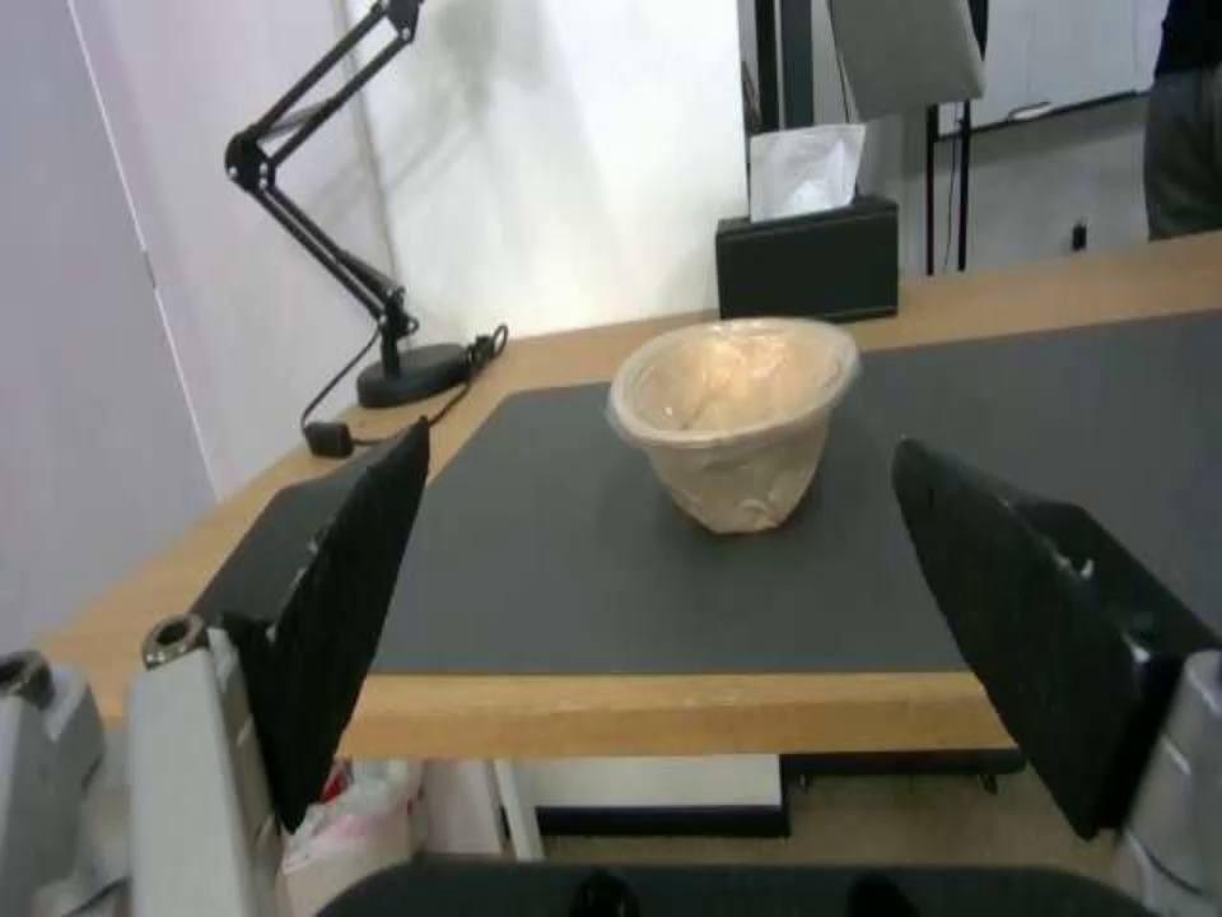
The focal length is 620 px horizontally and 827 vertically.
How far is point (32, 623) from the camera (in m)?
0.767
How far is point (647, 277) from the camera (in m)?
0.882
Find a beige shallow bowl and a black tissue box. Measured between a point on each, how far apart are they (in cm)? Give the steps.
Beige shallow bowl: pixel (727, 403), depth ≈ 45.5 cm
Black tissue box: pixel (825, 265), depth ≈ 68.6 cm
Gap across the image ≈ 20.1 cm
Depth gap = 68.6 − 45.5 = 23.1 cm
Total distance = √(gap across the image² + depth gap²) = √(20.1² + 23.1²) = 30.6 cm
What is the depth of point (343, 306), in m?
0.949
